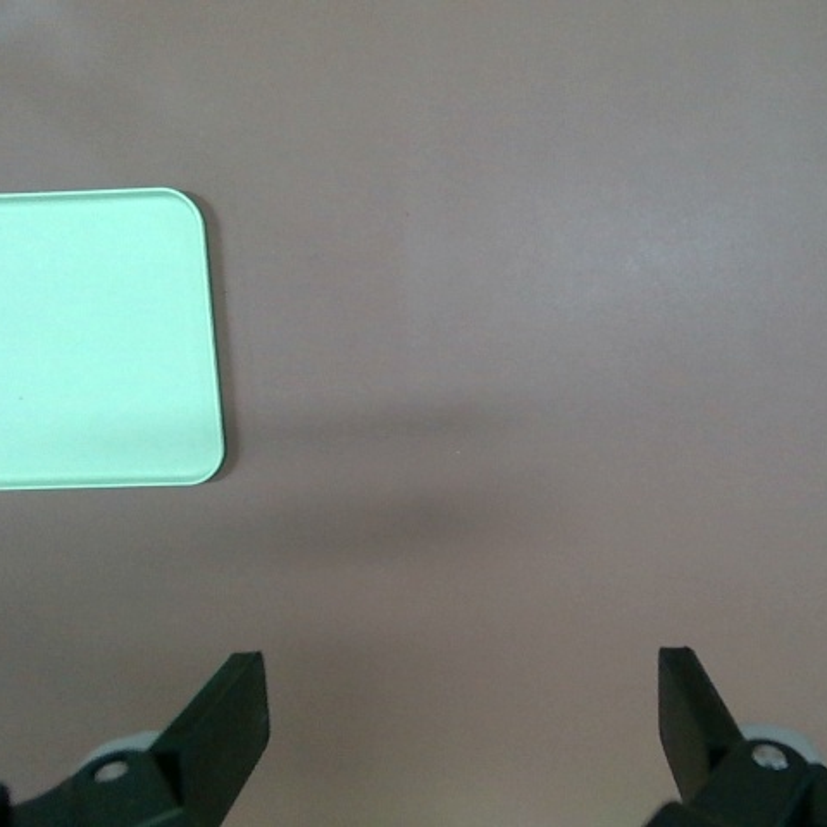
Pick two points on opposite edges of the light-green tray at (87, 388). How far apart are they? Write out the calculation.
Actual size ~ 26.9 cm
Edge pixels: (80, 192), (88, 486)
Size in pixels = sqrt((88 - 80)**2 + (486 - 192)**2) = 294 px
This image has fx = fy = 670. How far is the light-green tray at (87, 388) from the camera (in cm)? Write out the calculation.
Depth = focal length * actual size / size in pixels = 670 * 26.9 / 294 = 61.3 cm
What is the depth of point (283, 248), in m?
0.590
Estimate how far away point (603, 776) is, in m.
0.654
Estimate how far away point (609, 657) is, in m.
0.635
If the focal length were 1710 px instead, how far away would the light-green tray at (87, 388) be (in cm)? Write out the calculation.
Depth = focal length * actual size / size in pixels = 1710 * 26.9 / 294 = 156.5 cm
